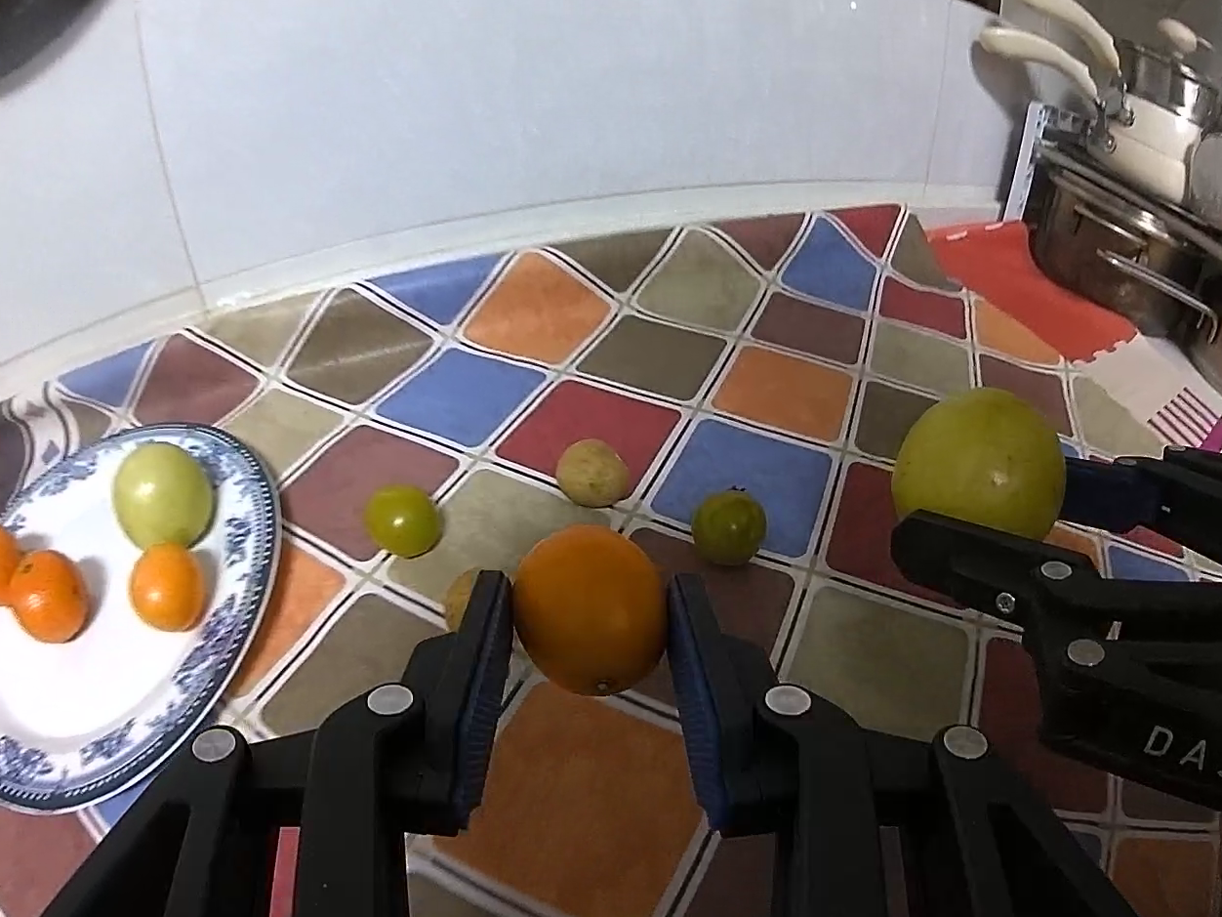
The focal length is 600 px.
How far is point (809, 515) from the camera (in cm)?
23.8
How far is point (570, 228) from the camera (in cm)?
36.1
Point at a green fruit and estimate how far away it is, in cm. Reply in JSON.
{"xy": [161, 495], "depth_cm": 20.3}
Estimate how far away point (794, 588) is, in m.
0.211
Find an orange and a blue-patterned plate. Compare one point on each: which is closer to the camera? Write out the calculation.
Orange: at (590, 610), depth ≈ 10.2 cm
Blue-patterned plate: at (233, 633), depth ≈ 17.8 cm
Comparison: 10.2 < 17.8
Closer to the camera: orange
